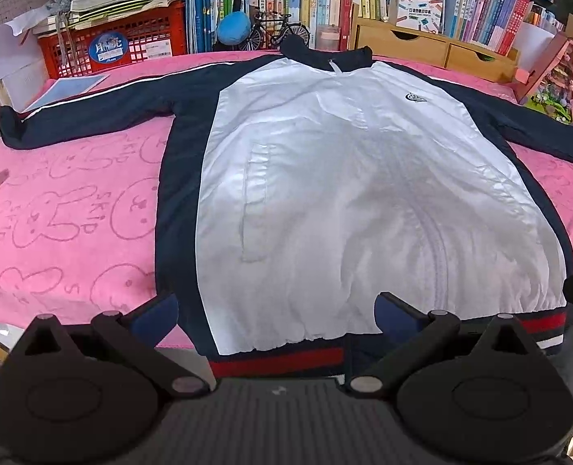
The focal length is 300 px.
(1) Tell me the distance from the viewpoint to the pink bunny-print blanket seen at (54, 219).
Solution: about 23.6 centimeters
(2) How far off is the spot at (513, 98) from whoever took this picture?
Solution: about 52.4 centimeters
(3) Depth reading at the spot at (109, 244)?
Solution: about 22.2 centimeters
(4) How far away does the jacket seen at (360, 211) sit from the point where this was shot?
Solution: about 23.1 centimeters
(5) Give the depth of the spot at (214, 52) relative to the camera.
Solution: about 53.3 centimeters
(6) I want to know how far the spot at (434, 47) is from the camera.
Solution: about 55.7 centimeters
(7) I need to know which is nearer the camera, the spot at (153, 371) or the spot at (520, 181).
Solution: the spot at (153, 371)
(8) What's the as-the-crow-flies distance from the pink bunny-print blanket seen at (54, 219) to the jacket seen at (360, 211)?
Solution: about 28.5 centimeters
